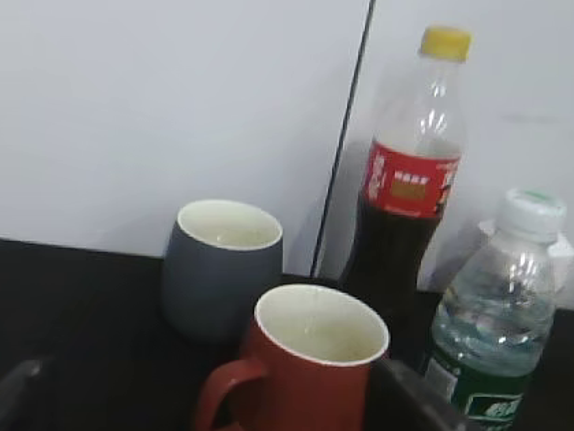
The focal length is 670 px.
If the photo is flipped horizontally, on which side of the cola bottle @ (x=410, y=182) would the red cup @ (x=299, y=379) appear: left or right?
right
To crop away whatever lies beyond the cola bottle @ (x=410, y=182), on the side opposite the red cup @ (x=299, y=379), which edge of the image would you trim, left or right?
right
In top-left-origin pixel coordinates, is the y of the grey cup @ (x=222, y=266) minus the y of the red cup @ (x=299, y=379) positive or negative?
negative
Measuring in pixels up from the bottom edge of the photo, is the red cup @ (x=299, y=379) at a greater height than the grey cup @ (x=222, y=266)?
no
